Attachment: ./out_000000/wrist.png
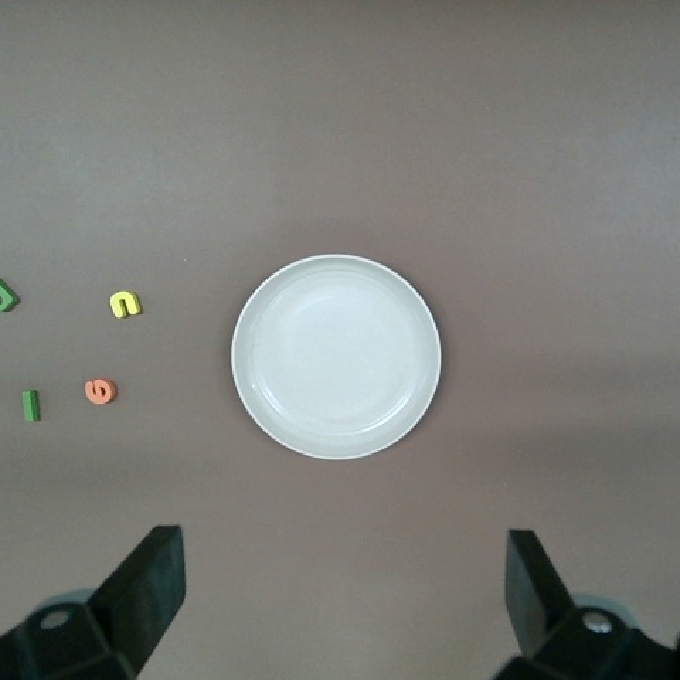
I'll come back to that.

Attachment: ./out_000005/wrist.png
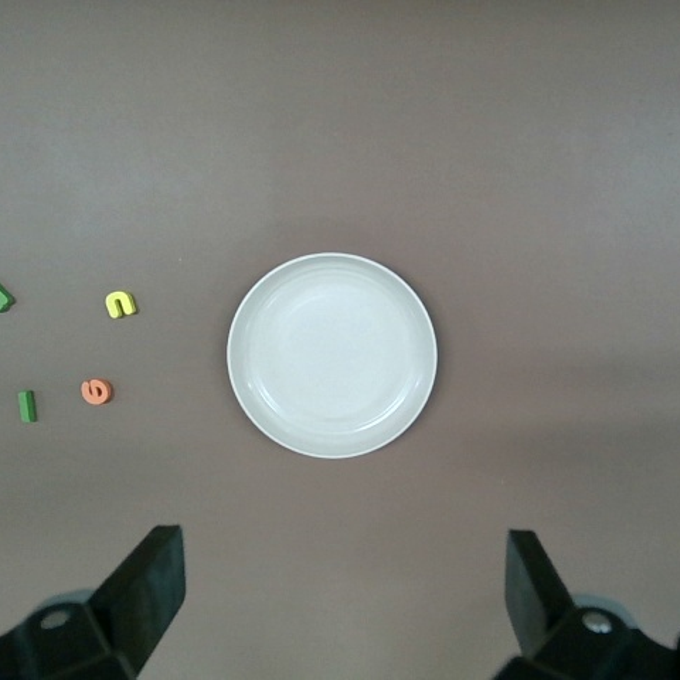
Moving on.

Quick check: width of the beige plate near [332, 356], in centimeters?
20.0

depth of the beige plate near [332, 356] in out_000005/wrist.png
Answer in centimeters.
54.1

